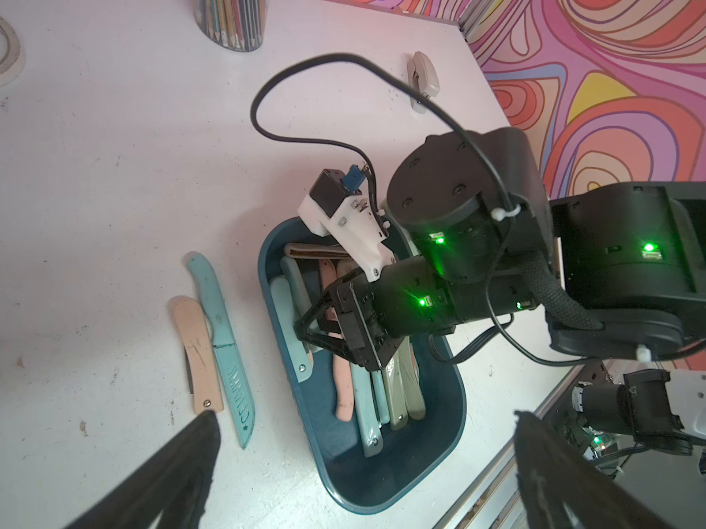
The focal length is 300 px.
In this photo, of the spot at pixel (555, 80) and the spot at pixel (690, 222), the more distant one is the spot at pixel (555, 80).
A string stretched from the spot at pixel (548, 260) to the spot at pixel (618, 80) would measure 25.1 inches.
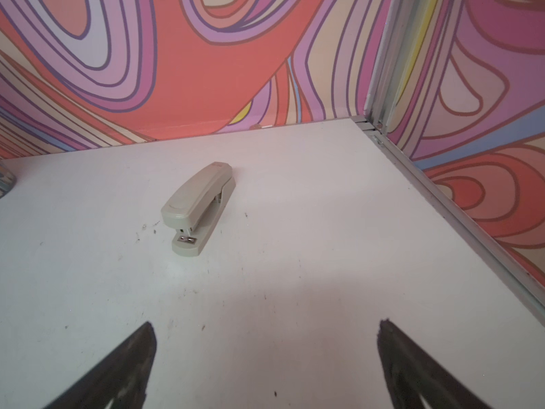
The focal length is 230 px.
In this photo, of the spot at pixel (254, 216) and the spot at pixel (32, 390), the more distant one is the spot at pixel (254, 216).
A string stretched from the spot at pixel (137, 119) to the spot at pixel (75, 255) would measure 9.7 inches.
